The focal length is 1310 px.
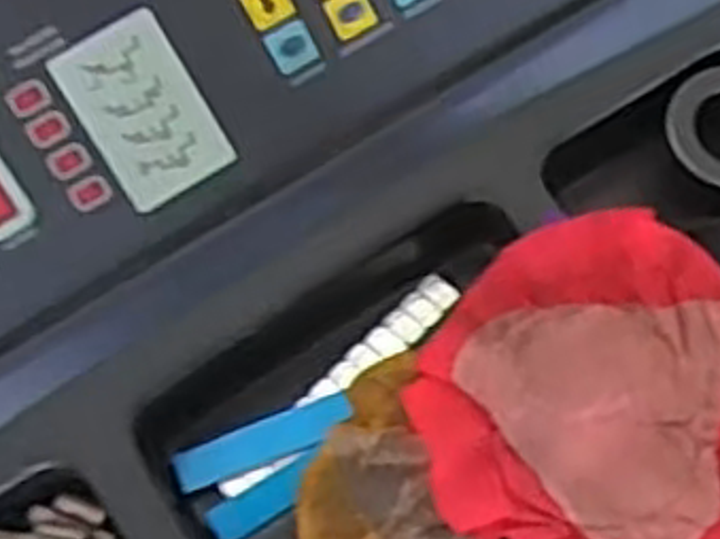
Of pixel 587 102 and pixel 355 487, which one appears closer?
pixel 355 487

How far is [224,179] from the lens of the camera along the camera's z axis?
0.580 metres

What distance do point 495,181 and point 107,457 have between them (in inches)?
8.21

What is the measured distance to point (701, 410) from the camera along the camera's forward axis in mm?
548

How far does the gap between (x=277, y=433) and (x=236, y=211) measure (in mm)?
103

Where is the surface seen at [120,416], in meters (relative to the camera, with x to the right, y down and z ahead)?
(-0.103, 0.064, 0.573)

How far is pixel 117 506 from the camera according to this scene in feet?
1.859

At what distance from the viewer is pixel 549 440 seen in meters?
0.539

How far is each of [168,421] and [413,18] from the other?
0.216 meters

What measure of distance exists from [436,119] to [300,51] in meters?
0.067

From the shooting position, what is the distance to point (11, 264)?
0.566m

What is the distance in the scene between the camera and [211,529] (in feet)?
1.901

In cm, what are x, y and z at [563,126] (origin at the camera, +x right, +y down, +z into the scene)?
(9.3, -6.6, 59.9)

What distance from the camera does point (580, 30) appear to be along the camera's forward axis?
603 millimetres

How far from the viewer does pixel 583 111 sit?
602 mm

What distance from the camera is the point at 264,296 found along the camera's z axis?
0.578 meters

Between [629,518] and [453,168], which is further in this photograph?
[453,168]

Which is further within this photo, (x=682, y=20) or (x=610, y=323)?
(x=682, y=20)

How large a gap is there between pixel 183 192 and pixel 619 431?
0.213 m

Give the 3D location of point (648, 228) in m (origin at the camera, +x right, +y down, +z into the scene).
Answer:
(0.123, -0.018, 0.552)

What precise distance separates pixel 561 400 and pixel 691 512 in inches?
2.84
